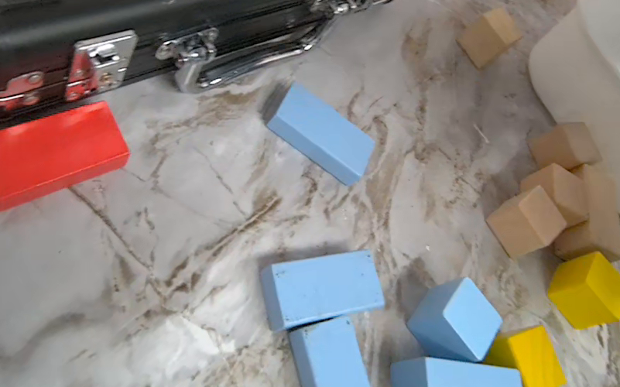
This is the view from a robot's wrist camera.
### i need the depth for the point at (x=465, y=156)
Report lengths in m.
0.37

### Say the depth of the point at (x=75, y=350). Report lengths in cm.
22

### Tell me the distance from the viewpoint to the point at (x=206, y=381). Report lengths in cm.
24

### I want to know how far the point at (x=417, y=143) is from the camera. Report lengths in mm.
357

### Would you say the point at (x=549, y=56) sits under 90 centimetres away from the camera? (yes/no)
yes

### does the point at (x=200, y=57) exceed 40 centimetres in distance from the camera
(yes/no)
no

